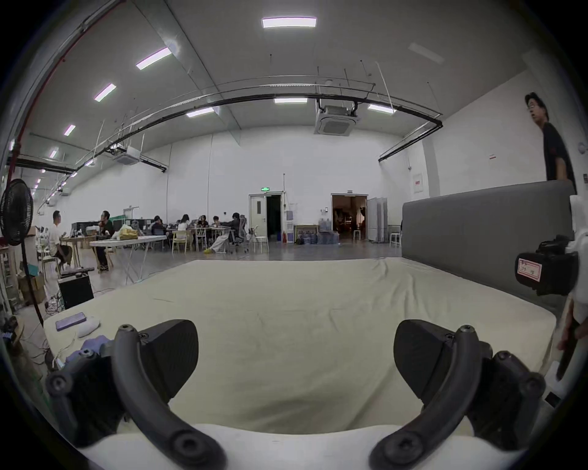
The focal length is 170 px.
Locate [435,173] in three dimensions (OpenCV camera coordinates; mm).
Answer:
(6277, -2766, 5749)

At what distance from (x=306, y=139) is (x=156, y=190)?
7.817 metres

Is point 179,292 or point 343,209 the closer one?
point 179,292

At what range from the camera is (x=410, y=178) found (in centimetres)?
702.8

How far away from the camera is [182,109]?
431.3cm

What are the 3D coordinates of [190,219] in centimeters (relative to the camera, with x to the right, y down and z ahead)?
(-475.4, -75.2, 707.4)

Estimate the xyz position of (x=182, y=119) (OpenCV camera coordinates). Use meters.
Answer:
(-4.511, -4.730, 5.091)

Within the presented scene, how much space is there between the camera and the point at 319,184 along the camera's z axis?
710.1 cm

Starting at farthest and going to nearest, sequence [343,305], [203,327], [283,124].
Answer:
[283,124] > [343,305] > [203,327]

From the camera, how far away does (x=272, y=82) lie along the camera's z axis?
3976mm

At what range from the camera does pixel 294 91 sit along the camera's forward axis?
436.2cm

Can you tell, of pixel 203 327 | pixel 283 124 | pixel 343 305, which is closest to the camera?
pixel 203 327

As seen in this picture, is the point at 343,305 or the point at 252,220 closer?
the point at 343,305

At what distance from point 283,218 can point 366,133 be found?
18.479 ft

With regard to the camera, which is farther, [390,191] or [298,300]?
[390,191]

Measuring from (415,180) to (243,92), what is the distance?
8004 mm

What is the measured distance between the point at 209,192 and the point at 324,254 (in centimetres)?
567.0

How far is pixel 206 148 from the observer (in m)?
6.864

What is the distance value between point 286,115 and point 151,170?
7.477 meters

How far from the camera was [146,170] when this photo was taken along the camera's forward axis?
6821mm

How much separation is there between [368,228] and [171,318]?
296.82 inches

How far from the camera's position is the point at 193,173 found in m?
6.935

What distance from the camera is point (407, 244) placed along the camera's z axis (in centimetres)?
133.6
